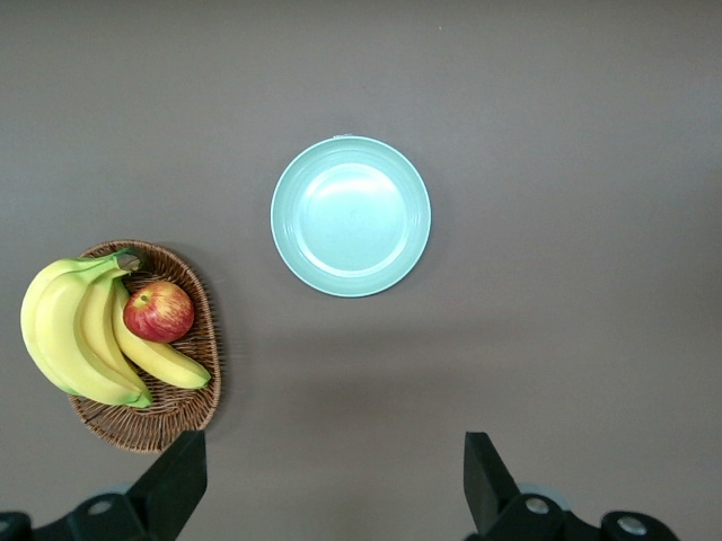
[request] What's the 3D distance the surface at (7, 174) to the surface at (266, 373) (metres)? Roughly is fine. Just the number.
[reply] 0.43
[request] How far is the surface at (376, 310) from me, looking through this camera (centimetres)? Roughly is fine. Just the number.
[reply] 57
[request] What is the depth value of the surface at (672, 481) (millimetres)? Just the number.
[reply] 583
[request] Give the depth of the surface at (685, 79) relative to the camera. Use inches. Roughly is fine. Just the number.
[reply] 21
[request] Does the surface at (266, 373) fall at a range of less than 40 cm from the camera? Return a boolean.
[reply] false
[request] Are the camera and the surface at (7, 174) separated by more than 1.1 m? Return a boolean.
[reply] false
